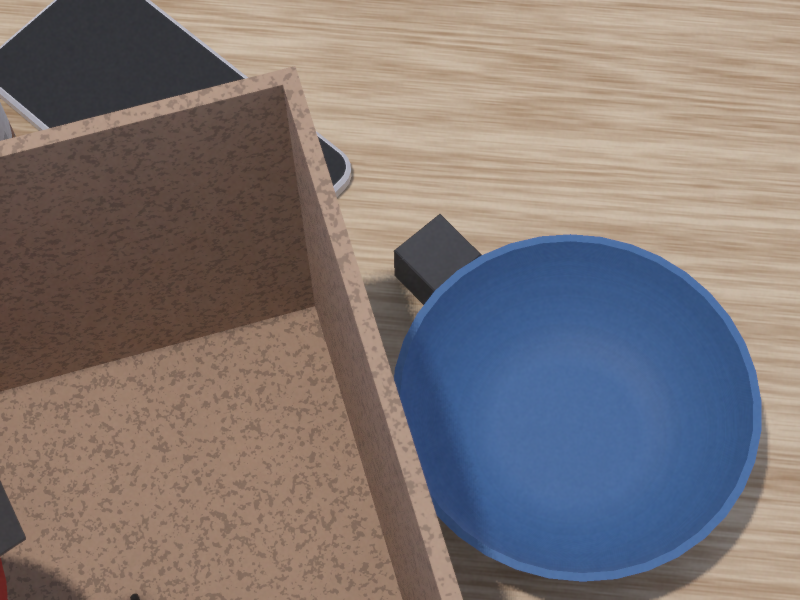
In this picture, how far from the camera is the bowl at x=579, y=407? Round it. 62 cm
In this picture, how far from the camera is the cube at x=432, y=257? Round it. 62 cm
In this picture, how far from the camera is the point at x=334, y=384? Round it. 62 cm
